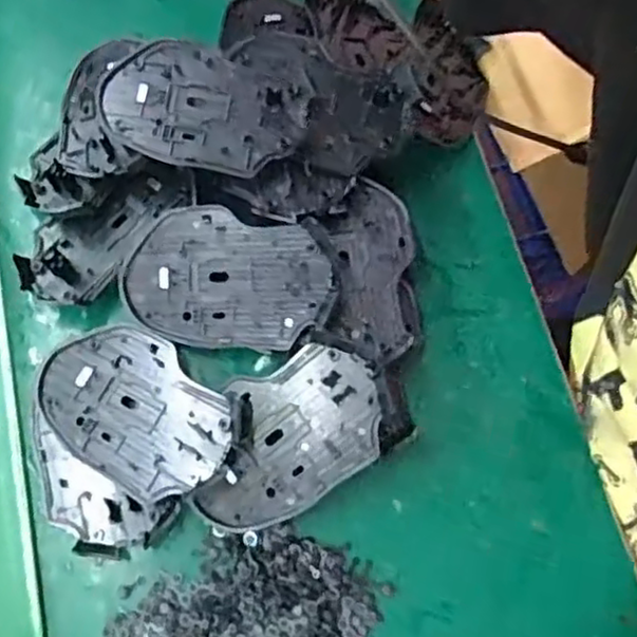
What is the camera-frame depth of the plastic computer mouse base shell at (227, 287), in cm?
40.1
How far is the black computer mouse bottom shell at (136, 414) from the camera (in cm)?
38.7
